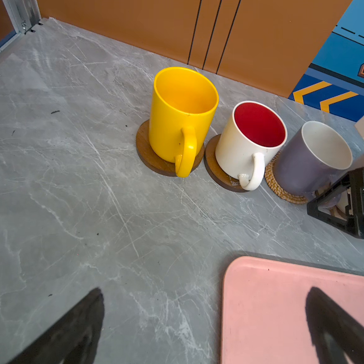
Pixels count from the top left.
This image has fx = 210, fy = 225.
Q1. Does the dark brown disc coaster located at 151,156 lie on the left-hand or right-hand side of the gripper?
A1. left

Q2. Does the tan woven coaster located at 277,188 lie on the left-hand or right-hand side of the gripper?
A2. right

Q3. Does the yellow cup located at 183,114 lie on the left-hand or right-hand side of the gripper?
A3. left

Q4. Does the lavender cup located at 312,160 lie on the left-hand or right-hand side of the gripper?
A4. right

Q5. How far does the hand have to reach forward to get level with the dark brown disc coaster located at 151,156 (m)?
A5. 0.233

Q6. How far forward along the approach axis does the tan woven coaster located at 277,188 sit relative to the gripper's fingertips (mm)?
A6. 255

